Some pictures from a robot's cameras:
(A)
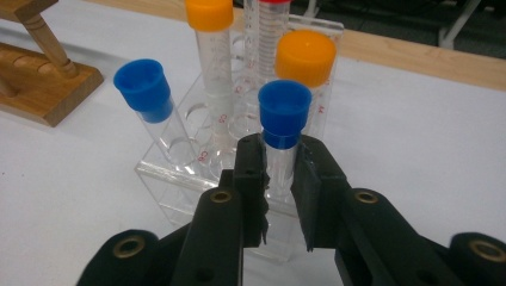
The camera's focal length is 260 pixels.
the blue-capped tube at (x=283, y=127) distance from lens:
7 centimetres.
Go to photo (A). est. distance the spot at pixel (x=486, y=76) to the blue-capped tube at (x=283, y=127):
36 centimetres.
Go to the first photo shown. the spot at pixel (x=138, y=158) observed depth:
20 centimetres.
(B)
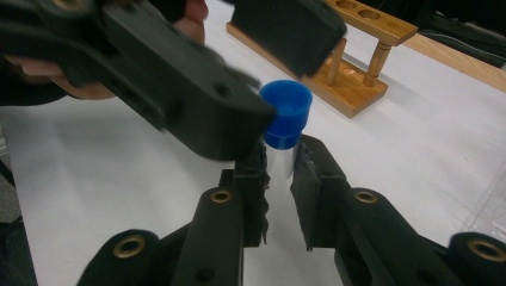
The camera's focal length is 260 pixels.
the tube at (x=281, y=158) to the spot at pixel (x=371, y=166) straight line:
19 centimetres.
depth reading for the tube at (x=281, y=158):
9 centimetres.
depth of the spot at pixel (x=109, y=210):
21 centimetres.
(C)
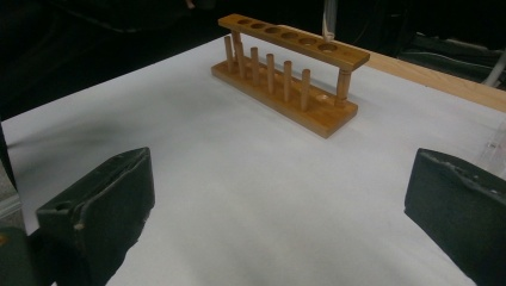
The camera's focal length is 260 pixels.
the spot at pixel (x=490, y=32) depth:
164 centimetres.
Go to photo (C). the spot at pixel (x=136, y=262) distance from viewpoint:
22 centimetres.
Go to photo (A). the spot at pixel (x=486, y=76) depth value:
30 centimetres.
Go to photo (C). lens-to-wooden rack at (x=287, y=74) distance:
32 centimetres.
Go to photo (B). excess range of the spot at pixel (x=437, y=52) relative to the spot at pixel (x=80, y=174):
18 centimetres.
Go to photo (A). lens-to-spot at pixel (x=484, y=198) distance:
19 centimetres.
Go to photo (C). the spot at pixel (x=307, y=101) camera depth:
33 centimetres.
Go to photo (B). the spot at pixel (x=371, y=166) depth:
25 centimetres.
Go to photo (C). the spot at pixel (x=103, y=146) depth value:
34 centimetres.
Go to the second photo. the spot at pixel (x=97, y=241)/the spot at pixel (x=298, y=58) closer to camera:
The spot at pixel (x=298, y=58).
